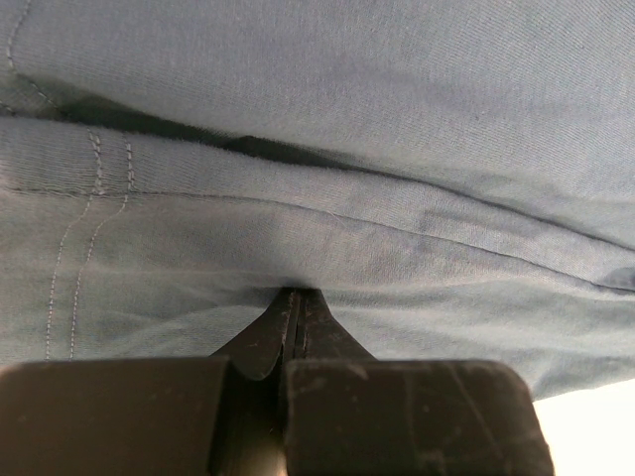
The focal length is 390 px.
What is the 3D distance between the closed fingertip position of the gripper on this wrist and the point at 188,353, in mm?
53

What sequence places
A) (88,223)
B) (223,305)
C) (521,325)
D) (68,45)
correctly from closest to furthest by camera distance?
(68,45) → (88,223) → (223,305) → (521,325)

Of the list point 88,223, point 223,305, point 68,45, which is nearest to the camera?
point 68,45

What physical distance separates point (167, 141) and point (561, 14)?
106 mm

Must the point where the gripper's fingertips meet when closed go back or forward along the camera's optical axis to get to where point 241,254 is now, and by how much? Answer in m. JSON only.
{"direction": "back", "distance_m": 0.030}

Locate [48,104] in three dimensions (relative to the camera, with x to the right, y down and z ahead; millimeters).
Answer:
(-65, -33, 92)

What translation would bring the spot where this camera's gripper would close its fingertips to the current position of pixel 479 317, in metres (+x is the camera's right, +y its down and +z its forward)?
(0.077, 0.017, 0.022)

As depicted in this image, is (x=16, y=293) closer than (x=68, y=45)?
No

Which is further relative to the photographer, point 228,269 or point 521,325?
point 521,325

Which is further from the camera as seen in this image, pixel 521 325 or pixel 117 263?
pixel 521 325

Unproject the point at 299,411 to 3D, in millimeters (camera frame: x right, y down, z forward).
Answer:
(-2, 14, 31)

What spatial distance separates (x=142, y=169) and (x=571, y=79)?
0.121 metres

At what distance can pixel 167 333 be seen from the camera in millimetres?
144

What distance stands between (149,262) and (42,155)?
0.041 metres

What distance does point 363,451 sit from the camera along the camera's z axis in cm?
3.0

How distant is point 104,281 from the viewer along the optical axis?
0.123 metres

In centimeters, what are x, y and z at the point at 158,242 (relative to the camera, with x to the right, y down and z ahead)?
(-4.8, 0.0, 11.4)

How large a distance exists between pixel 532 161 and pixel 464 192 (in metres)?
0.023

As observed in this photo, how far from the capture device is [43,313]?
122 millimetres

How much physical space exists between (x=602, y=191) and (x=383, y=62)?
102 mm

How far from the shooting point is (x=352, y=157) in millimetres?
116

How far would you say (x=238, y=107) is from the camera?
97mm

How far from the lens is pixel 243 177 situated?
10.7cm

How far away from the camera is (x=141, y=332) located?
0.462ft

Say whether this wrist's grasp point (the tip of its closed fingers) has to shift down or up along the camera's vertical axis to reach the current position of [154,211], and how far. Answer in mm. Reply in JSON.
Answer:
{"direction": "up", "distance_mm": 25}

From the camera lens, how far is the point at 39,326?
12.4cm
